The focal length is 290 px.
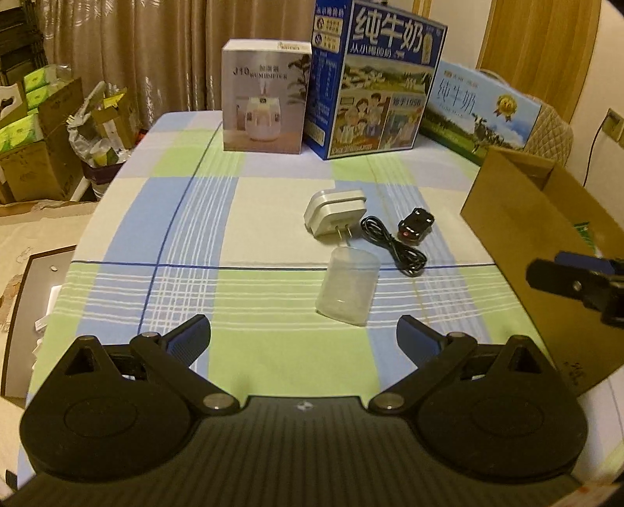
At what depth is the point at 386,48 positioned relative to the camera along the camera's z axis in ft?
1.18

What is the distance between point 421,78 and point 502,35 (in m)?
0.38

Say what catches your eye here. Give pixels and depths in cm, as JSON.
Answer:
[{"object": "frosted translucent case", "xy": [347, 287], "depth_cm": 30.1}, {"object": "white plug adapter", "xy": [335, 213], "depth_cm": 30.5}, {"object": "checked tablecloth", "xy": [273, 363], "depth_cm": 23.4}]

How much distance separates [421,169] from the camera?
499 mm

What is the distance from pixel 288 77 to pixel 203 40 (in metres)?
1.07

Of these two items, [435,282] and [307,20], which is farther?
[307,20]

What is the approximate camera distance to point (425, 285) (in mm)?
311

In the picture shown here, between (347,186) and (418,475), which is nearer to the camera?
(418,475)

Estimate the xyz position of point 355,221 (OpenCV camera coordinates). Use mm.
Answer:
(59, -30, 335)

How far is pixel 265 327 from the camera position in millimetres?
259

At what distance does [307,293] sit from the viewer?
0.952 ft

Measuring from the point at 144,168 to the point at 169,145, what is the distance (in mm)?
80

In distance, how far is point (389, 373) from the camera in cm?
23.6

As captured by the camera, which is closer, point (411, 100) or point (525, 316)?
point (525, 316)

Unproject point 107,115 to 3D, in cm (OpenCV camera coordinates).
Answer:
(-65.5, -43.8, 73.4)

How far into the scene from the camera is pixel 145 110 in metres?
1.26

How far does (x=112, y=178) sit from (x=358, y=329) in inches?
38.28

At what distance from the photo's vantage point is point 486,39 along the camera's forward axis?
1.578 feet
